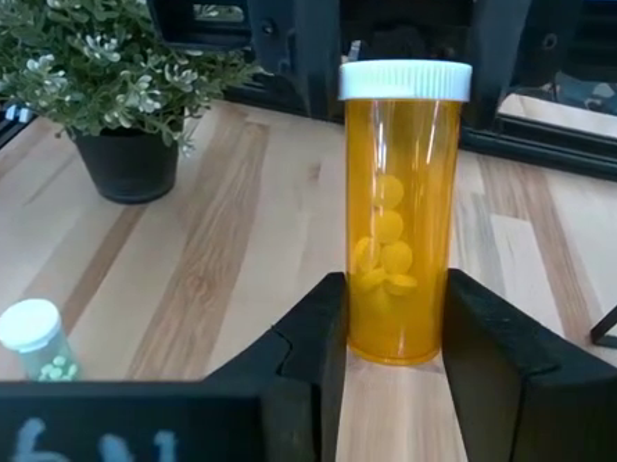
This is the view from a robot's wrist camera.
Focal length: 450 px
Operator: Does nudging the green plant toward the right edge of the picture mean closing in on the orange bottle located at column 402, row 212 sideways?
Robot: yes
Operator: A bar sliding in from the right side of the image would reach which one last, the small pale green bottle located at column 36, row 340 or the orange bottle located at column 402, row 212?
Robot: the small pale green bottle
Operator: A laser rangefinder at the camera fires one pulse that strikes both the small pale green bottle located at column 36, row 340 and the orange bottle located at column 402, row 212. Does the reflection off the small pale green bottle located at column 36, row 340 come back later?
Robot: yes
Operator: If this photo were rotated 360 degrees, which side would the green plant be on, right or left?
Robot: left
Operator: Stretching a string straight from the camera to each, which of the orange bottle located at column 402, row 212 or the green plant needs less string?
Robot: the orange bottle
